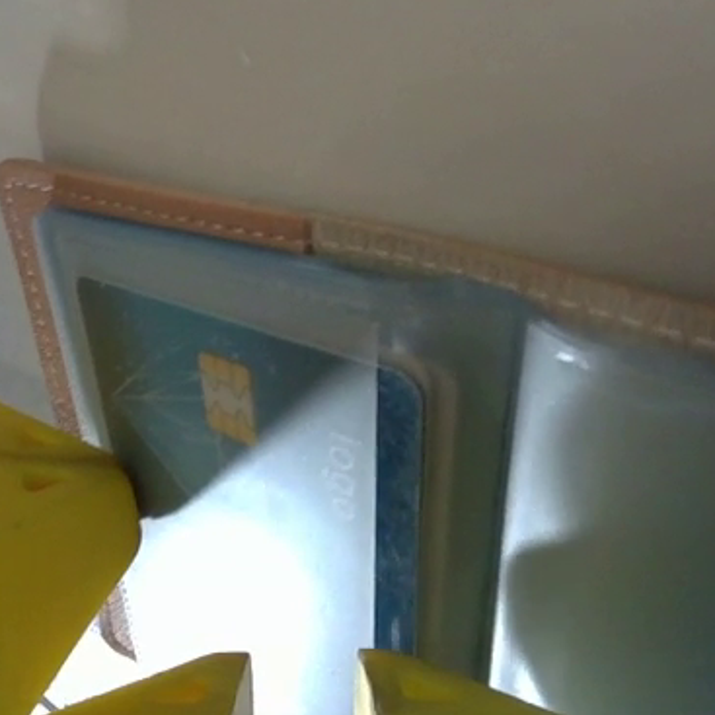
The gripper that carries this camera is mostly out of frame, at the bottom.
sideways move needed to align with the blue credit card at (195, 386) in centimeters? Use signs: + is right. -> -1.5
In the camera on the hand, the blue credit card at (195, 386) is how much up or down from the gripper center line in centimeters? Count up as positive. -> 3.0
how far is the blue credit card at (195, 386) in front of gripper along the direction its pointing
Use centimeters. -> 2.4
